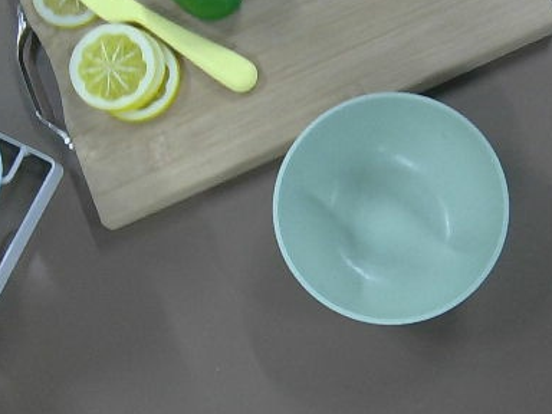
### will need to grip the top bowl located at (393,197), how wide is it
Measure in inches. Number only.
5.3

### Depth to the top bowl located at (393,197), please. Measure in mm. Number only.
441

